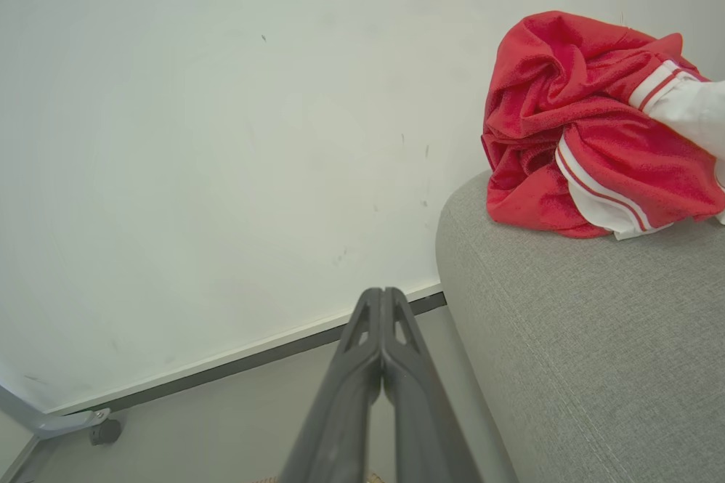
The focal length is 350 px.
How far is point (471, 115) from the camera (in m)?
0.585
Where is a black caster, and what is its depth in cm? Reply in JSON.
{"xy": [106, 431], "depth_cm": 79.8}
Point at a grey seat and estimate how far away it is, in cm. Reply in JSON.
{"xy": [661, 343], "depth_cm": 21.0}
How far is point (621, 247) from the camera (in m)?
0.274
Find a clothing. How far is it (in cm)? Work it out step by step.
Location: (616, 131)
Endpoints: (618, 237), (655, 39)
Span in pixels = √((655 - 618)² + (237 - 39)²) = 201 px
Physical span ≈ 14.6 cm
Distance from the camera = focal length × physical span / span in pixels = 350 × 14.6 / 201 = 25.4 cm
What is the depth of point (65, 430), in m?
0.799
